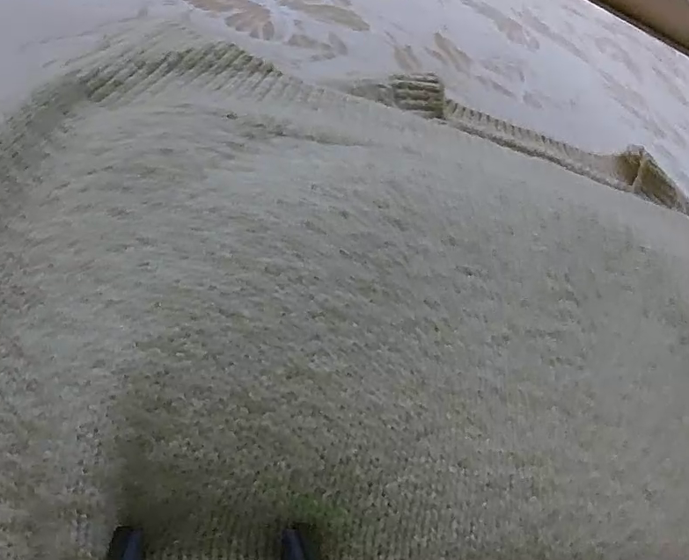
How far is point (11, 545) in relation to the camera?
0.083m

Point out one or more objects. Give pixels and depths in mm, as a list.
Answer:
- cream knit sweater [253, 278]: 132 mm

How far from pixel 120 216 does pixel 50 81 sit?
65mm

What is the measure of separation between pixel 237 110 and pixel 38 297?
96 millimetres

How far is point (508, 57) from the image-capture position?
0.384 m

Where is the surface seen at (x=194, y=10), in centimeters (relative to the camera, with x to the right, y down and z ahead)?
(-8.2, -17.6, 30.8)

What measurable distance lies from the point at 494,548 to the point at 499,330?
0.194 feet

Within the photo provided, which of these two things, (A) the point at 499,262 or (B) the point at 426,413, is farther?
(A) the point at 499,262

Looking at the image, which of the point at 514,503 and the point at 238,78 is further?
the point at 238,78

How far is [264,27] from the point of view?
30.7 cm

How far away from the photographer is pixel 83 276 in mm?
122

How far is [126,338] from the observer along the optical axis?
0.112 m

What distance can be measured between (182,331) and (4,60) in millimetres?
225

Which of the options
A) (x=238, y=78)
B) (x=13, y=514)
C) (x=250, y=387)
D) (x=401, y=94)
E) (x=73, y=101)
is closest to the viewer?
(x=13, y=514)

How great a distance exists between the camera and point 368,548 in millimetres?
105

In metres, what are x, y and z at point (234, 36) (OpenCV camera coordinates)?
(-0.054, -0.144, 0.290)

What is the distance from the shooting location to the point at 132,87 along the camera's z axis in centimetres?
17.5

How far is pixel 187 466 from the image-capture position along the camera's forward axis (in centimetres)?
10.2
